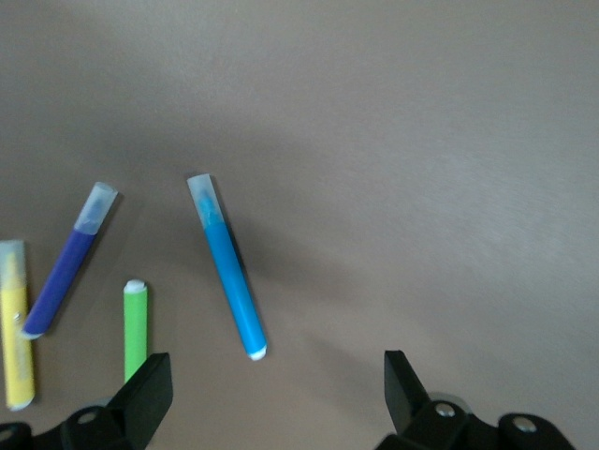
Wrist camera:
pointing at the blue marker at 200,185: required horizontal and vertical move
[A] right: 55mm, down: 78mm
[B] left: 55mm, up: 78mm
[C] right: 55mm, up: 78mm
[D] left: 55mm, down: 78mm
B
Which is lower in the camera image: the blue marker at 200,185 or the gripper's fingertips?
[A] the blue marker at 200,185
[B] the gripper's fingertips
B
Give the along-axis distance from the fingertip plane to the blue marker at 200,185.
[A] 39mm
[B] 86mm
B
